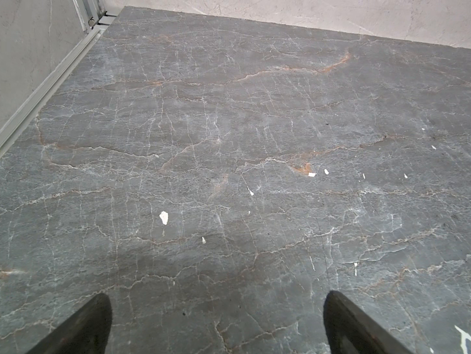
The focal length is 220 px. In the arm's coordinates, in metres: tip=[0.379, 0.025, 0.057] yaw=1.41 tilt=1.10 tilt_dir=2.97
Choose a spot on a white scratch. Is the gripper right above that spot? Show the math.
White scratch: at (465, 335)
Going straight down, the gripper lands at: (213, 322)
Error right in the image ≈ 0.154 m
Error up in the image ≈ -0.007 m
Image right, in the arm's axes = (cos(yaw), sin(yaw)) = (cos(1.41), sin(1.41)) = (0.160, 0.987)
Image up, in the arm's axes = (-sin(yaw), cos(yaw)) = (-0.987, 0.160)
Move = error right × image right + error up × image up = 0.154 × (0.160, 0.987) + (-0.007) × (-0.987, 0.160) = (0.032, 0.151) m
Goal = tip + move = (0.379, 0.025) + (0.032, 0.151) = (0.411, 0.176) m
Length of the move = √(0.032² + 0.151²) = 0.154 m
Lined up (within 0.02 m)? 0.154 ≥ 0.02, so no
